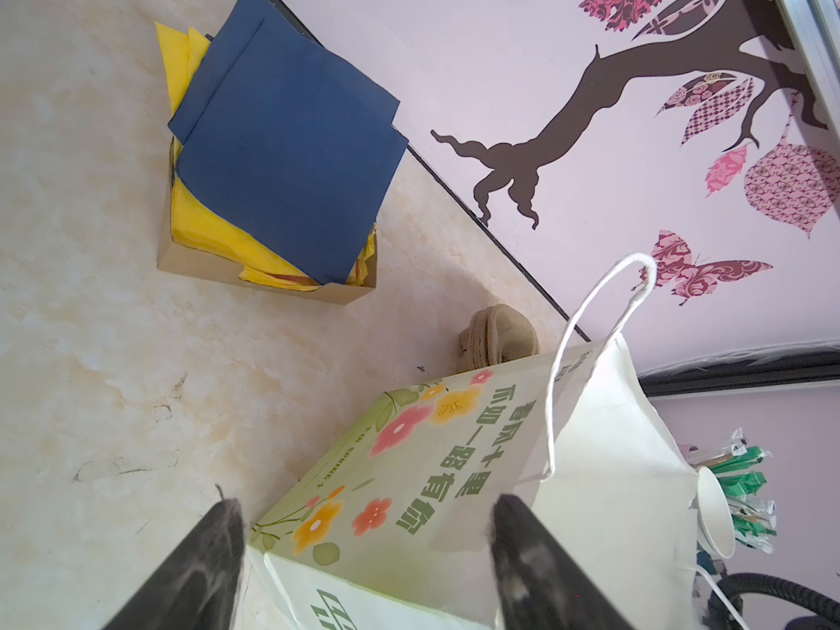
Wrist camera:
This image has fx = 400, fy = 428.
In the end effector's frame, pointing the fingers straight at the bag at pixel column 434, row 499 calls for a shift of 1.7 inches to the right and 4.4 inches down.
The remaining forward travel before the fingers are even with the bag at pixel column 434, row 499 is 3.6 inches.
